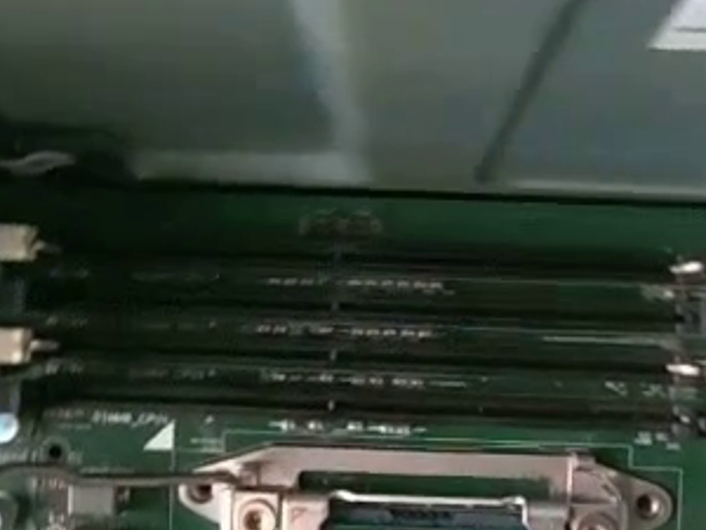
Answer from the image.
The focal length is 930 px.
Pixel (97, 361) has a depth from the camera of 19.7 cm.
The distance between the lens and pixel (97, 168) is 19.7 cm.
Of pixel (464, 217) and pixel (485, 78), the one nearer the lens is pixel (485, 78).
Relative to the camera, pixel (495, 300) sits at a depth of 19.3 cm.
From where the picture was taken, pixel (165, 401) is about 19.7 cm away.
Measured from the camera, pixel (323, 312) is 19.6 cm away.
